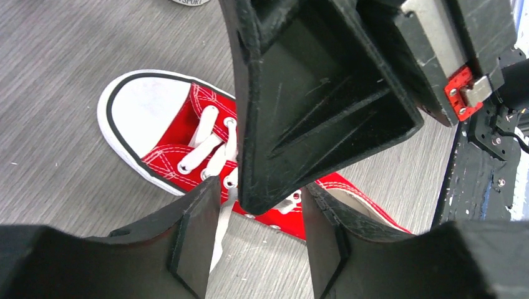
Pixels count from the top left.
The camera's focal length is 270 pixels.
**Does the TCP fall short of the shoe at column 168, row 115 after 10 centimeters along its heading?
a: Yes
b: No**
b

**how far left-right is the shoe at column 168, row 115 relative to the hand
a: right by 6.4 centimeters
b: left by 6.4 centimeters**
b

